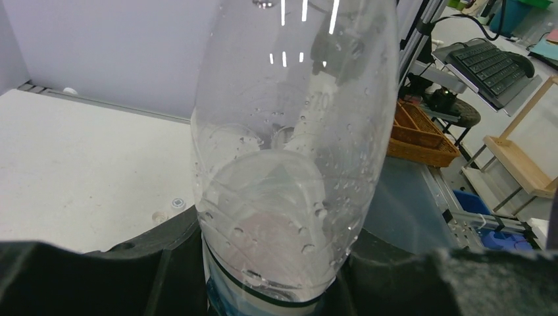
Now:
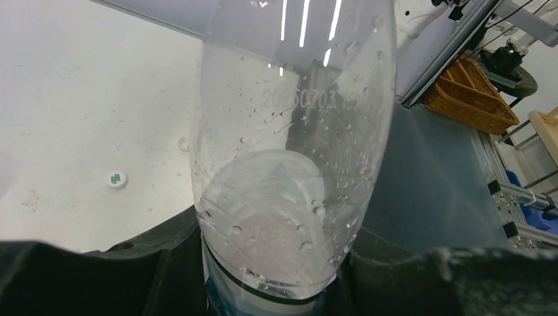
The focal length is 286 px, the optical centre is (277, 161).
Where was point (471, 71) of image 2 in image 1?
[414, 113]
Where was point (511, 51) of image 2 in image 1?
[446, 91]
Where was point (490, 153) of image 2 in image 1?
[442, 184]
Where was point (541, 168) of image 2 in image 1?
[507, 186]
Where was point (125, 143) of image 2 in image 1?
[102, 225]
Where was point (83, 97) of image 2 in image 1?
[62, 187]
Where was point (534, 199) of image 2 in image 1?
[484, 221]
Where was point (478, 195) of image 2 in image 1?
[436, 225]
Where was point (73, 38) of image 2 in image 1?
[52, 134]
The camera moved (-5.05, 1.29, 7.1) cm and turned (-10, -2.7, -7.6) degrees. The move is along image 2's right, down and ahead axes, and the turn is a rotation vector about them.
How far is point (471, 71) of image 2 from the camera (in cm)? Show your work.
Match in image 1: (414, 113)
Lens distortion: small
Corrected for the turn = (414, 113) rotated by (10, 2.7, 7.6) degrees = (446, 79)
Parallax in x = 446 - 471 = -25 px
Pixels from centre = 446 - 277 = 169 px
Depth = (focal length · move right - pixels from centre · move ahead) / parallax = (286 · (-5.05) - 169 · 7.1) / (-25) = (-1444.3 - 1199.9) / (-25) = -2644.2 / (-25) = 105.8 cm
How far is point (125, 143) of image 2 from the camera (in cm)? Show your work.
Match in image 1: (102, 225)
Lens distortion: small
Corrected for the turn = (102, 225) rotated by (10, 2.7, 7.6) degrees = (119, 152)
Parallax in y = 152 - 143 = 9 px, too small to triangulate
Estimated depth ≈ 50.1 cm
